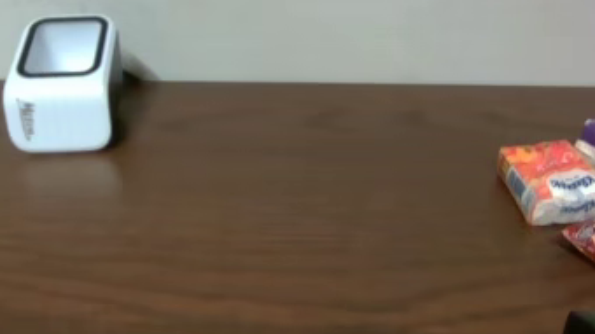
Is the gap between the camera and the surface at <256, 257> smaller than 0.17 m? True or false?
False.
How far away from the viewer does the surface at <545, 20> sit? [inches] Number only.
23
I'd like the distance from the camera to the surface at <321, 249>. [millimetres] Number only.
378
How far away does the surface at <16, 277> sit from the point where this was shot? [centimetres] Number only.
35
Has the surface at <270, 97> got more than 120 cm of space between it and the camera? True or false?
False.
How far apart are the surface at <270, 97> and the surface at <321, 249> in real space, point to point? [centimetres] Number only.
25
